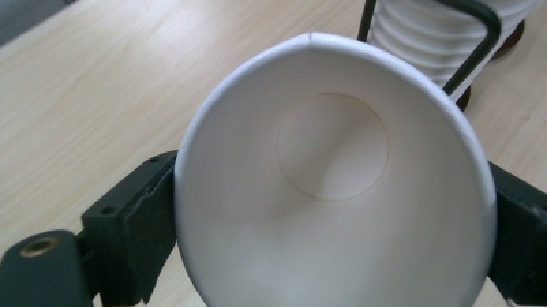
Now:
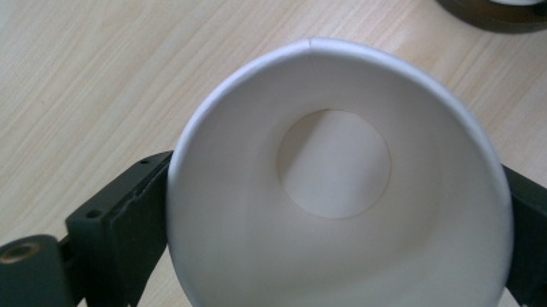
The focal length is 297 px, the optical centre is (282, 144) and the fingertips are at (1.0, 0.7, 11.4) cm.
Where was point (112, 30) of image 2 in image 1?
[127, 118]
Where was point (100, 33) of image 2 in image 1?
[117, 120]
